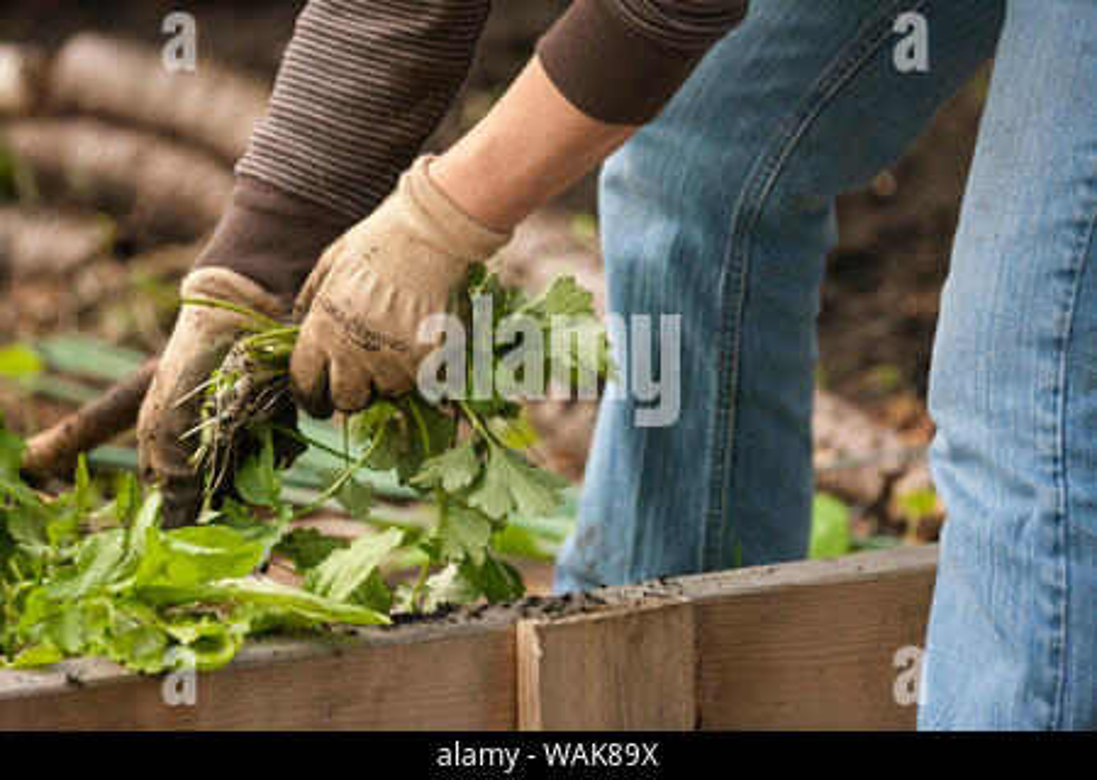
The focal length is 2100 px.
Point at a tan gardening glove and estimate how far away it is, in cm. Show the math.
Location: (381, 296)
Edge pixels: (308, 410), (447, 198)
Apparent size = √((447 − 308)² + (410 − 198)²) = 254 px
True size ≈ 14.0 cm
Distance from the camera = focal length × true size ÷ apparent size = 2100 × 14.0 ÷ 254 = 115.7 cm
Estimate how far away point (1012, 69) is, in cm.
107.9
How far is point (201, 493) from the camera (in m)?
1.250
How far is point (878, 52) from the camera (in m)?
1.274
